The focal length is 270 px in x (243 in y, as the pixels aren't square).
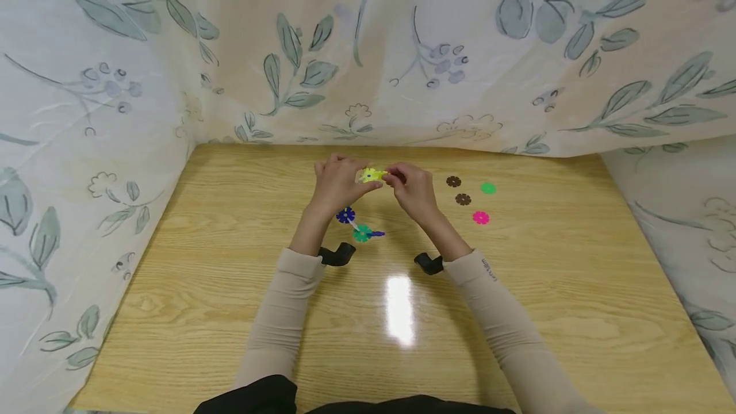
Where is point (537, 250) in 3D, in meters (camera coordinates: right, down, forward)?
(0.329, 0.091, 0.518)

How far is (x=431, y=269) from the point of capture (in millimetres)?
432

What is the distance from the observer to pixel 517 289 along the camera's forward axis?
0.478m

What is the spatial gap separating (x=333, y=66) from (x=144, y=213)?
1.458 ft

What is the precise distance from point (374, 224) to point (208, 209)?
35.2 centimetres

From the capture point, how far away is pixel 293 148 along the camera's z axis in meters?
0.680

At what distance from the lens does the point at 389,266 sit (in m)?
0.509

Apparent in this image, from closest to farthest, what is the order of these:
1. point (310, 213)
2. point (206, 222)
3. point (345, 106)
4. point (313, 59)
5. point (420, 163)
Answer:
point (310, 213) < point (313, 59) < point (345, 106) < point (206, 222) < point (420, 163)

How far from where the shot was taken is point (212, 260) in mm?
512

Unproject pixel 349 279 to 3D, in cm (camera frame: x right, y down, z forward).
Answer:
(-3.1, 14.8, 49.6)

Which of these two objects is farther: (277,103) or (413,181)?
(277,103)

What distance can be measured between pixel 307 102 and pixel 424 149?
0.312 metres

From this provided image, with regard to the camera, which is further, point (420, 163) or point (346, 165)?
point (420, 163)

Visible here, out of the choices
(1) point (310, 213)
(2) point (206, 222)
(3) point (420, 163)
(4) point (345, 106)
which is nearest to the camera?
(1) point (310, 213)

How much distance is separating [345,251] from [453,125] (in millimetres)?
338

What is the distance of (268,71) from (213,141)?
0.316 meters

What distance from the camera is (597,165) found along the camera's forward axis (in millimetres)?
628

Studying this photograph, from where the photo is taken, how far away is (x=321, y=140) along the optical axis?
0.620 meters

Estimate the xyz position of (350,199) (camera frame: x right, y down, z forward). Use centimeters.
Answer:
(-2.3, -1.2, 40.7)

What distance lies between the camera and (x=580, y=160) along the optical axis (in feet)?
2.092

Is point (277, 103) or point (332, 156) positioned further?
point (277, 103)

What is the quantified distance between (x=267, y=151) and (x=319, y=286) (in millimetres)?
397

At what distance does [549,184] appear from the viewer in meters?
0.601
